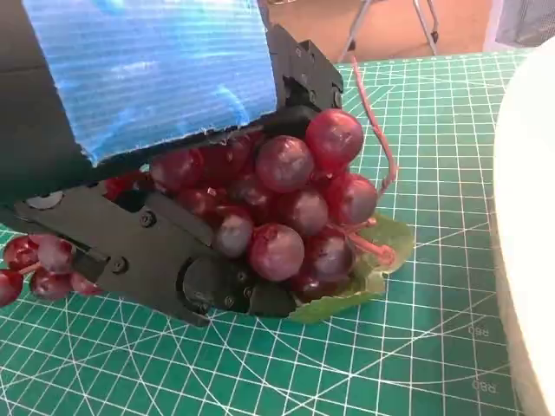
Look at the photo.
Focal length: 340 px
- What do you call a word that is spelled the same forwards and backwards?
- A palindrome
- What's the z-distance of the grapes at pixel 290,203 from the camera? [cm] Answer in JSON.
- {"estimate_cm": 10.9}
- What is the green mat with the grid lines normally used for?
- Protecting a surface while cutting
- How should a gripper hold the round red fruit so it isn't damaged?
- Gently, with light pressure
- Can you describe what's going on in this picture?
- A black gripper with blue tape on it is over a bunch of red grapes with a pink stem and a green leaf. The grapes are on a green mat marked with white grid lines. Part of a white object shows at the right edge, and more grapes are visible on the left.
